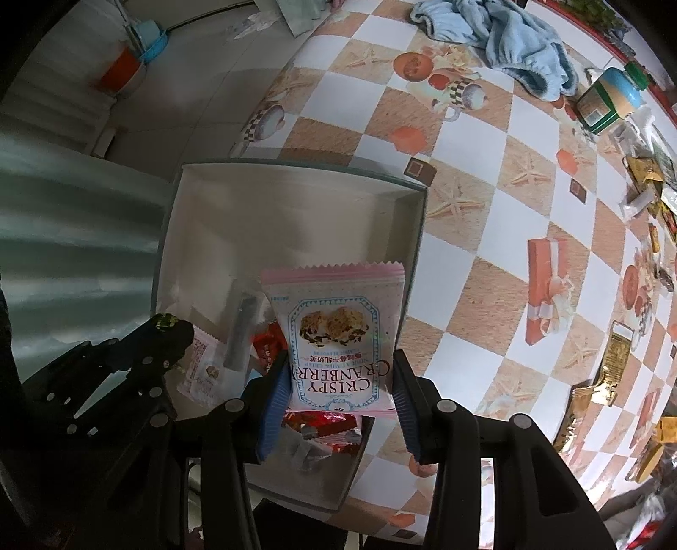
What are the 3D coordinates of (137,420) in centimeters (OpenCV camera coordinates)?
(-8.6, 5.6, 7.5)

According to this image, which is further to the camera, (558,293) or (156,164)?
(156,164)

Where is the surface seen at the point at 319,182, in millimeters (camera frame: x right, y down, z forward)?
(-16, -81, 187)

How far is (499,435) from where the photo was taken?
0.199 feet

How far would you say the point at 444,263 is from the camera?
18.7 cm

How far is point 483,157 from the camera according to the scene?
0.177 meters

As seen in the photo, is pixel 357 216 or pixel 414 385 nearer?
pixel 414 385

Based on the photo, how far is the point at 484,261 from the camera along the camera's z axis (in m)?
0.181

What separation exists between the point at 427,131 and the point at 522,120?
0.108 metres

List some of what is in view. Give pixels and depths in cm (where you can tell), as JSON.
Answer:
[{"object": "pink Crispy Cranberry packet", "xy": [336, 334], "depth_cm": 9.8}, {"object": "green-capped jar", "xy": [609, 99]}, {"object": "blue towel", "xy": [508, 39]}, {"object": "checkered tablecloth", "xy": [486, 237], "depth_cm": 18.0}]

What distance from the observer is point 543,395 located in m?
0.173

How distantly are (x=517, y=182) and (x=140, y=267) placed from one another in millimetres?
846

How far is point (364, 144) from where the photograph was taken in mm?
193

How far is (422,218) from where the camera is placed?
0.509 ft

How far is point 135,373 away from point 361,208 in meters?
0.184

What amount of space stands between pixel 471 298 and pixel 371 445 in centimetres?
15.0

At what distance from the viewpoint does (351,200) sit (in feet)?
0.622

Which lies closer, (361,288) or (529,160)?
(361,288)
